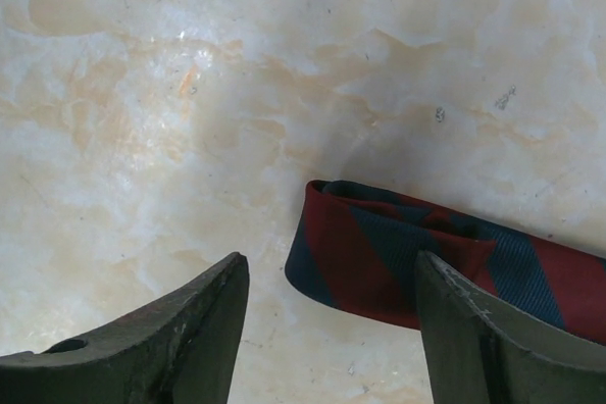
[INFO] distance from fingertips to the fabric at <368, 225>: 0.02 metres
